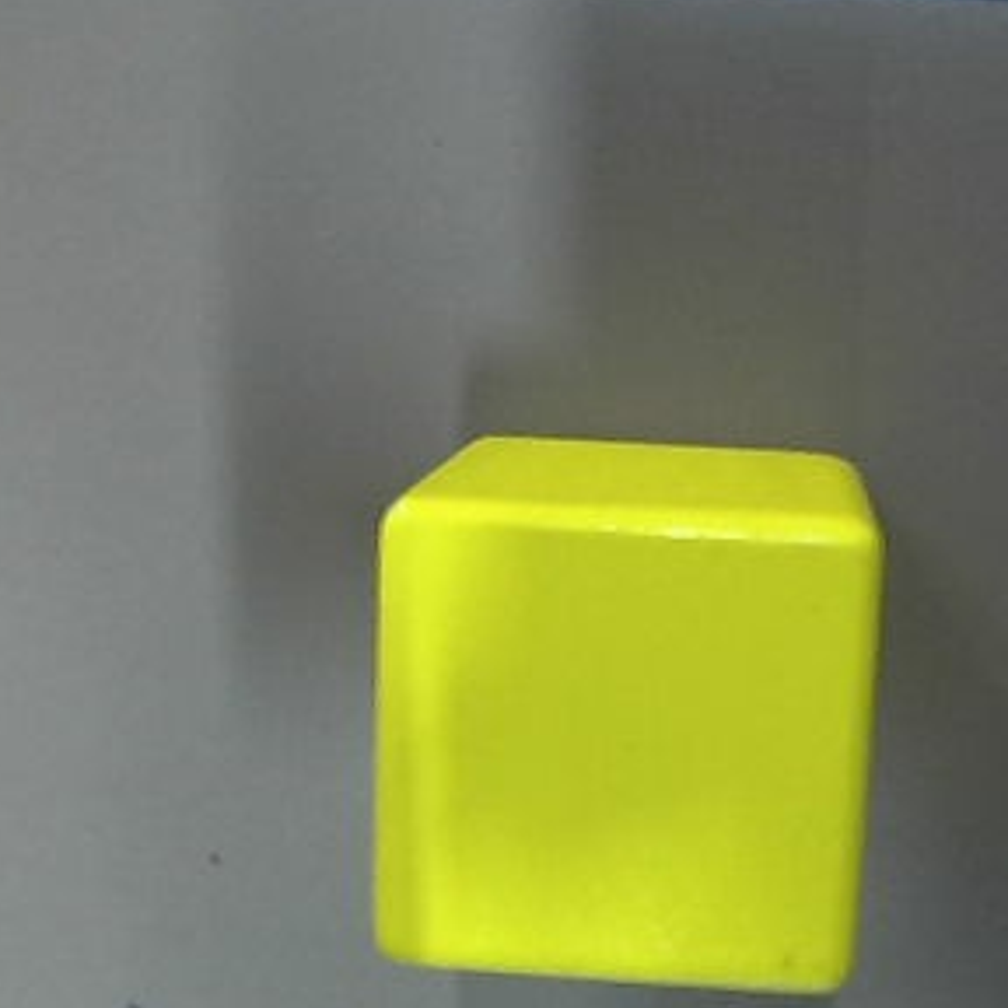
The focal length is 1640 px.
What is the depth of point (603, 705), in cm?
16.5
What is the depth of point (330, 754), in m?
0.220
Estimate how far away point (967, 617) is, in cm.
21.2
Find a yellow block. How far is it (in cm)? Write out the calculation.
Pixel: (628, 635)
Edge pixels: (380, 698), (869, 726)
Apparent size = sqrt((869 - 380)^2 + (726 - 698)^2) = 490 px
Physical size: about 5.0 cm
Depth = focal length * physical size / apparent size = 1640 * 5.0 / 490 = 16.7 cm
